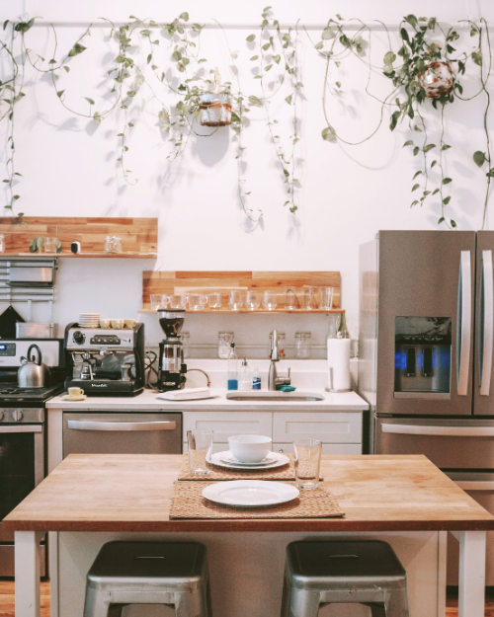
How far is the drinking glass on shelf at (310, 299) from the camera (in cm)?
376.4
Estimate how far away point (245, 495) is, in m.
1.618
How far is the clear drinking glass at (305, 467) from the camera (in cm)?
168.3
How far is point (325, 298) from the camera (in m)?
3.760
